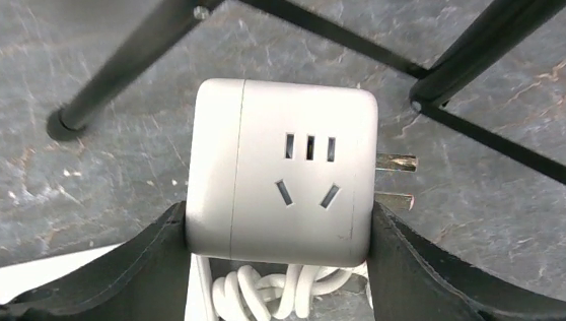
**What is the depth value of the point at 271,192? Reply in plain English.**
The depth of the point at 271,192 is 5.2 inches.

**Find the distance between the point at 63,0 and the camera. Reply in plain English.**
The point at 63,0 appears at a camera distance of 10.5 inches.

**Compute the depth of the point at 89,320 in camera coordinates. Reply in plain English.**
The point at 89,320 appears at a camera distance of 2.5 inches.

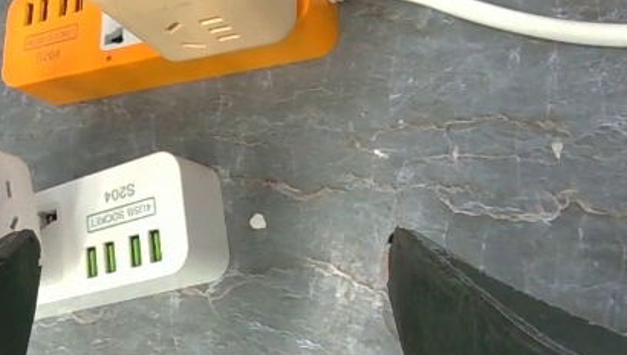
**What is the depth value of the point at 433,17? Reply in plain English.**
The depth of the point at 433,17 is 10.1 inches.

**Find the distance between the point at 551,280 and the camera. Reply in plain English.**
The point at 551,280 appears at a camera distance of 8.8 inches.

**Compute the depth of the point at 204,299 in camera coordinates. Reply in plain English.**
The point at 204,299 appears at a camera distance of 10.5 inches.

